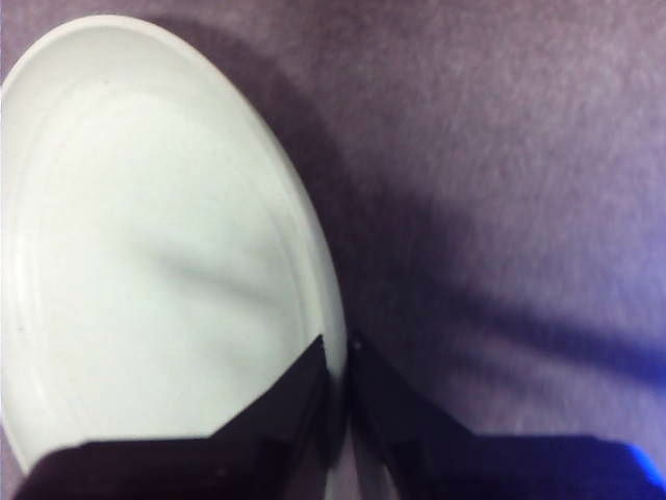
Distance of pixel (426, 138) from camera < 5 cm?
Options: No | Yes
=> No
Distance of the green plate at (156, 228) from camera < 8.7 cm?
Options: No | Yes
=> No
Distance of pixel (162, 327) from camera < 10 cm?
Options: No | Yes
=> No
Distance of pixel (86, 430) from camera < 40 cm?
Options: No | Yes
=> Yes
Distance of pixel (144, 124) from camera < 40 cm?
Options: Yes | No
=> Yes
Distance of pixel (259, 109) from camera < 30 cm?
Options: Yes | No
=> Yes
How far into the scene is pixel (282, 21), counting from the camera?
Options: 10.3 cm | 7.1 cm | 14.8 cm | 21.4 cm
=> 14.8 cm
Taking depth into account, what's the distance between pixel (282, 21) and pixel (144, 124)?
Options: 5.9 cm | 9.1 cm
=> 5.9 cm
